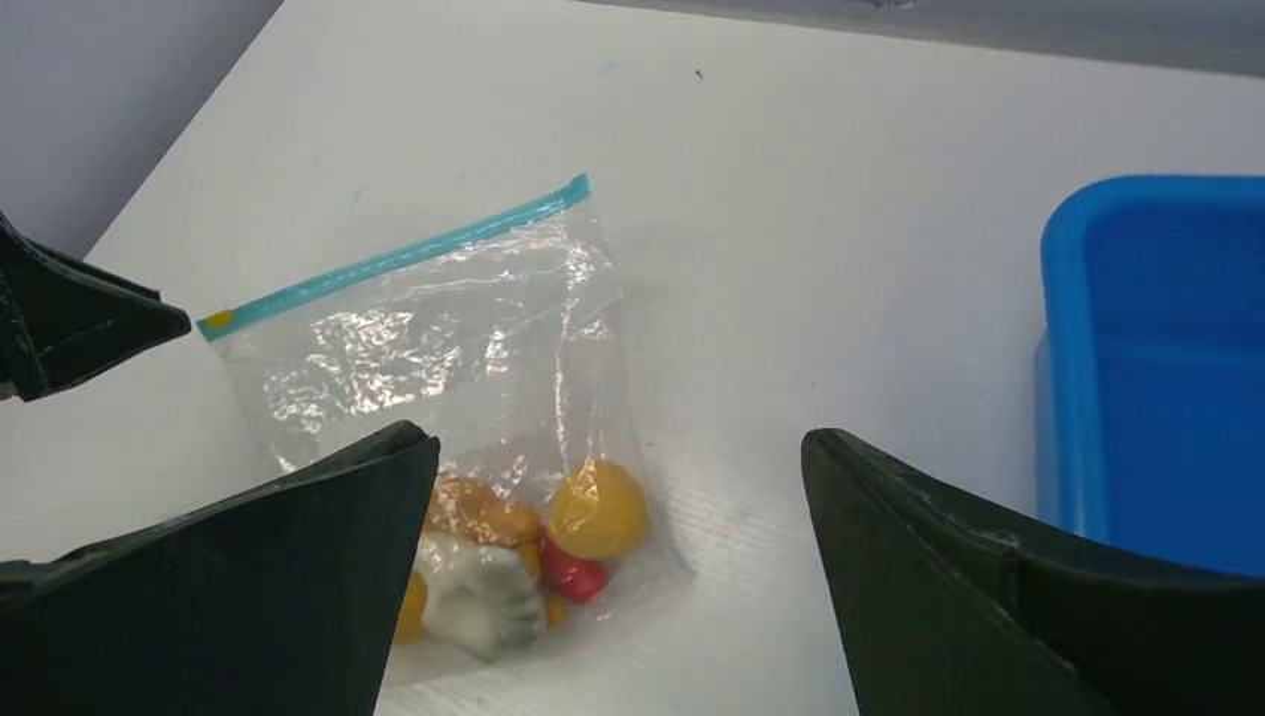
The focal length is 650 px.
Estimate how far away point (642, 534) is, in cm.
38.3
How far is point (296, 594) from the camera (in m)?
0.09
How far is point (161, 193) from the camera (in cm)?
65.2
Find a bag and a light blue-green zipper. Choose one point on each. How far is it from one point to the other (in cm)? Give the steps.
Bag: at (454, 336), depth ≈ 42.7 cm
Light blue-green zipper: at (225, 321), depth ≈ 41.0 cm
Difference in the image plane ≈ 14.3 cm
Depth difference = 42.7 - 41.0 = 1.7 cm
Straight-line distance = sqrt(difference in the image plane^2 + depth difference^2) = sqrt(14.3^2 + 1.7^2) = 14.4 cm
